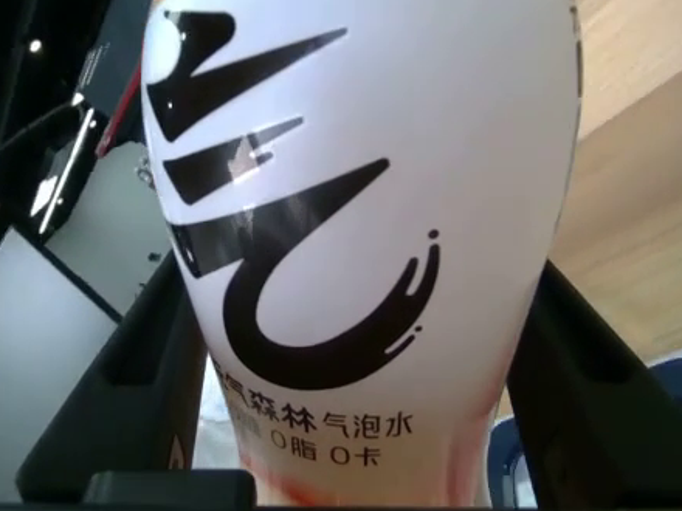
the depth at the surface at <551, 428>?
87 mm or so.
Tell me the distance between the surface at <625, 294> and the surface at <676, 118>.
Estimated: 138 mm.
Is the surface at <676, 118> less than 170 mm from the camera? (Y/N)
N
How much farther into the scene does the surface at <625, 294> lie than the surface at <137, 390>?
That's about 223 mm.
